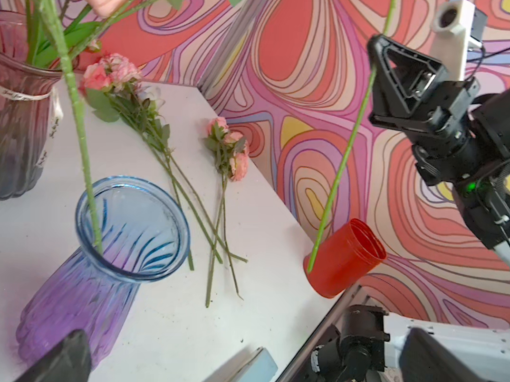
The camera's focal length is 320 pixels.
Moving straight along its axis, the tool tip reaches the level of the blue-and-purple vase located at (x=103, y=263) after 12 cm.
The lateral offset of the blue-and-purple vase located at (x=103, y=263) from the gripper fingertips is 10 cm to the left.
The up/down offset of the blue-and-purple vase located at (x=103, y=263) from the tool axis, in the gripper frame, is 7 cm down.
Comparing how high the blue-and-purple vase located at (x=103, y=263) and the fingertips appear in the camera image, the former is higher.
